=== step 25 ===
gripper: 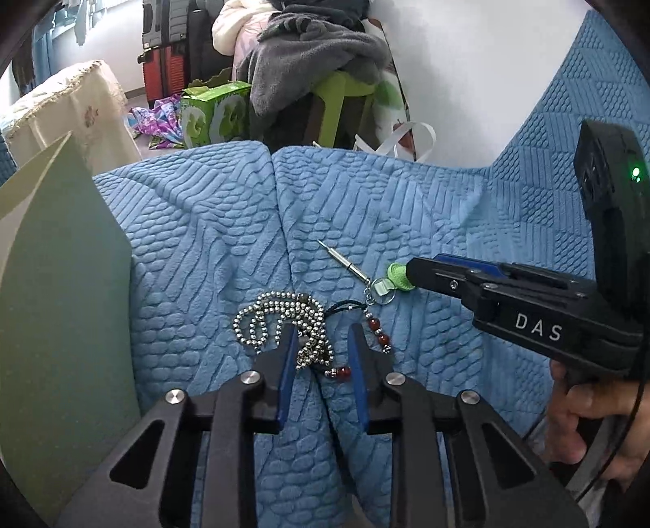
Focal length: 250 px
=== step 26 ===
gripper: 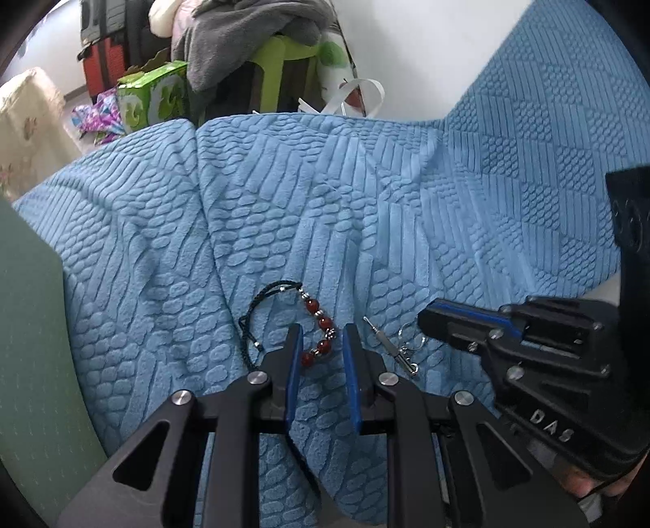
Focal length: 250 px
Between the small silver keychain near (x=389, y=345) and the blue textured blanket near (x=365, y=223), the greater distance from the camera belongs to the blue textured blanket.
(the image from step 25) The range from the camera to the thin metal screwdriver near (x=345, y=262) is 0.178 m.
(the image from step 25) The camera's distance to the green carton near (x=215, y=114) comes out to 0.492 m.
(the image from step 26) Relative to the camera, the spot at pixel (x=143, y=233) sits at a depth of 0.131 m.
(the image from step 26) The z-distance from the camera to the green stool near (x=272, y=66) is 0.383 m.
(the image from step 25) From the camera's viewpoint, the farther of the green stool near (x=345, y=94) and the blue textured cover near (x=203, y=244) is the green stool.
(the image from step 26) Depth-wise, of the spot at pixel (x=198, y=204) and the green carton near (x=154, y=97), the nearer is the spot at pixel (x=198, y=204).
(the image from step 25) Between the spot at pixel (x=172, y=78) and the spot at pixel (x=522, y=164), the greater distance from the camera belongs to the spot at pixel (x=172, y=78).
